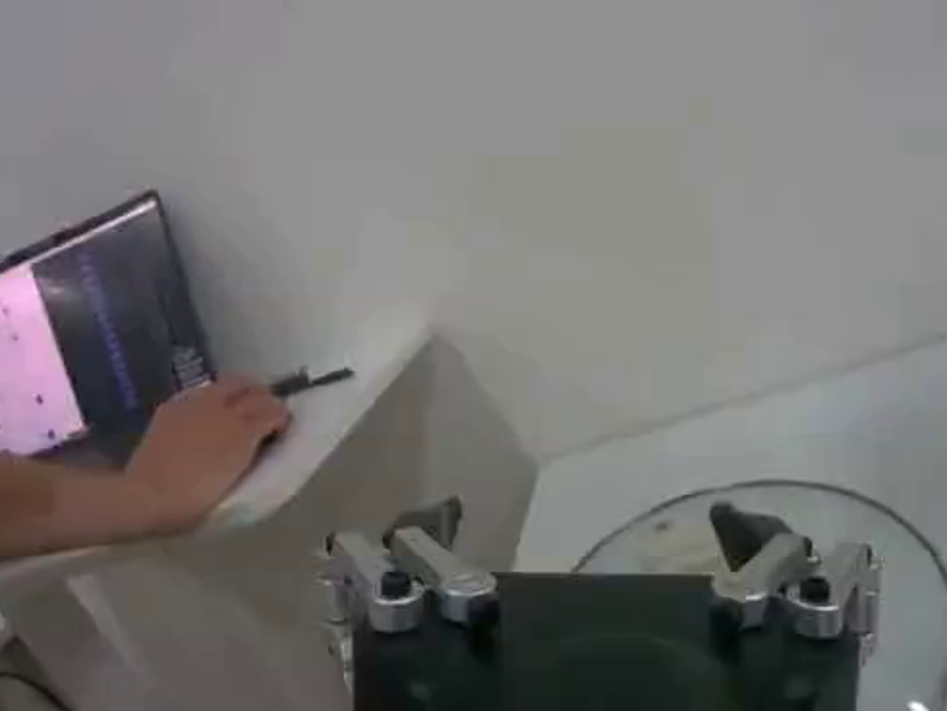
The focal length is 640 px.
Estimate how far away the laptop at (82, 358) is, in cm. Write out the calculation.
Actual span ≈ 27.6 cm
Opposite edges: (40, 239), (118, 458)
Span in the image = √((118 − 40)² + (458 − 239)²) = 232 px
Distance from the camera = focal length × actual span / span in the image = 640 × 27.6 / 232 = 76.1 cm
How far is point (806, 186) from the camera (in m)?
0.624
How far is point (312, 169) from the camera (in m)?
0.689
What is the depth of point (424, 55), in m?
0.632
